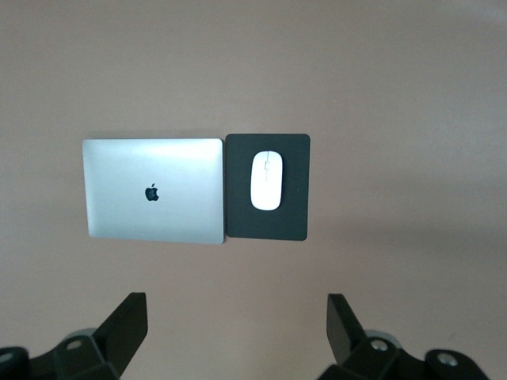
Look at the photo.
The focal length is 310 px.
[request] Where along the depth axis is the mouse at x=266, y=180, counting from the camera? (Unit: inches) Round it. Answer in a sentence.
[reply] The mouse at x=266, y=180 has a depth from the camera of 23 inches.
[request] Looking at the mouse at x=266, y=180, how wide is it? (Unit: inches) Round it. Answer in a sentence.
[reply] The span of the mouse at x=266, y=180 from edge to edge is 2 inches.
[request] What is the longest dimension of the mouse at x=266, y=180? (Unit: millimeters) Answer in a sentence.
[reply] The true length of the mouse at x=266, y=180, not its pixel size, is 114 millimeters.
